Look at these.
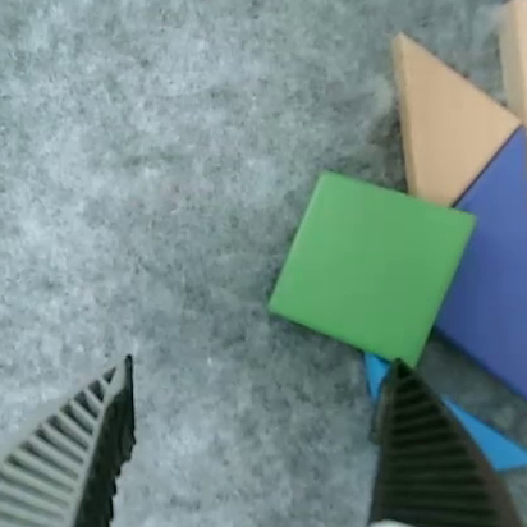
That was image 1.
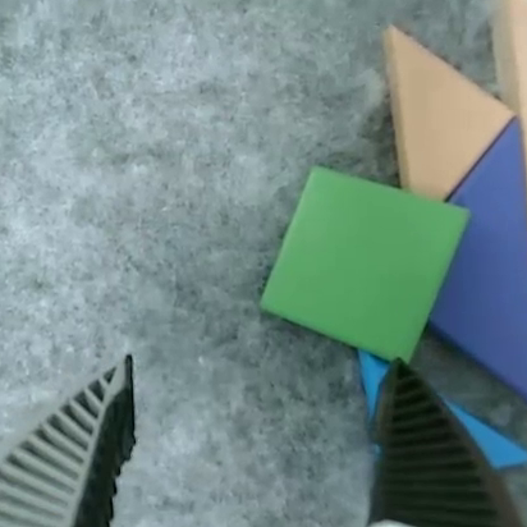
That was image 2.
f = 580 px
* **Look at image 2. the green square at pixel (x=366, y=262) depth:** 0.126 metres
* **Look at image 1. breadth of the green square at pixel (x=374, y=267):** 0.035 metres
